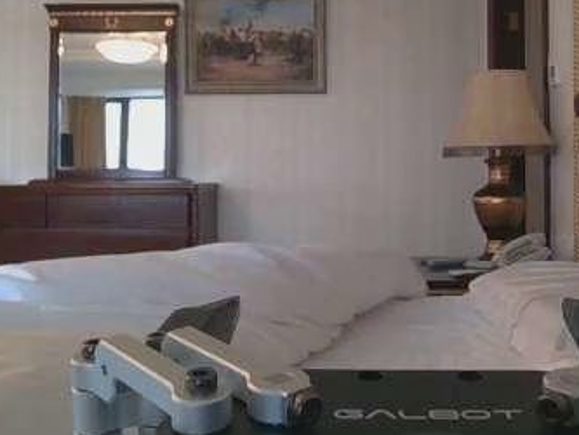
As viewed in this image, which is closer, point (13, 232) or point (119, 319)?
point (119, 319)

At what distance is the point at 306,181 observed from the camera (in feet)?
12.496

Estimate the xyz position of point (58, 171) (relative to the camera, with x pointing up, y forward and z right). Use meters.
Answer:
(0.264, 3.902, -1.258)

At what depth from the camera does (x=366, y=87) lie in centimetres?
374.4

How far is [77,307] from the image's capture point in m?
0.960

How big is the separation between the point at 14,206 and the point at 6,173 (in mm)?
521

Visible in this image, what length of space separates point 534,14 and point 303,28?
1.463 metres

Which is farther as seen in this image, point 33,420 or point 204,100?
point 204,100

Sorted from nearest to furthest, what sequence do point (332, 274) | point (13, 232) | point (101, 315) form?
point (101, 315), point (332, 274), point (13, 232)

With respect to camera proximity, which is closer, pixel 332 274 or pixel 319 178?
pixel 332 274

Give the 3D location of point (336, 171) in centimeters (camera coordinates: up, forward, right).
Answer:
(26.1, 378.9, 26.6)

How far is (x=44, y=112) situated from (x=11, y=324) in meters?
3.254

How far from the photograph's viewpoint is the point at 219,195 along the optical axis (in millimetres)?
3858

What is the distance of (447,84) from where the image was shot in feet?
12.139

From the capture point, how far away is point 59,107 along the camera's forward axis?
3879 mm

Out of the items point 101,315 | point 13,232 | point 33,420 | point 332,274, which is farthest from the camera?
point 13,232

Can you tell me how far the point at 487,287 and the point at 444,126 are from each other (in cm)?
215.0

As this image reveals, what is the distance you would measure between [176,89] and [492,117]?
2.018 meters

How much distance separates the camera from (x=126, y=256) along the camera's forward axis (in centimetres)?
109.8

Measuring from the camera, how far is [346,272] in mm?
1494

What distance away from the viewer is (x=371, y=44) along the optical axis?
372.5 centimetres

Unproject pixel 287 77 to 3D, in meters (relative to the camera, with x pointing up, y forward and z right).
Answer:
(0.784, 3.775, -0.006)

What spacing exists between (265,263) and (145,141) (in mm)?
2756
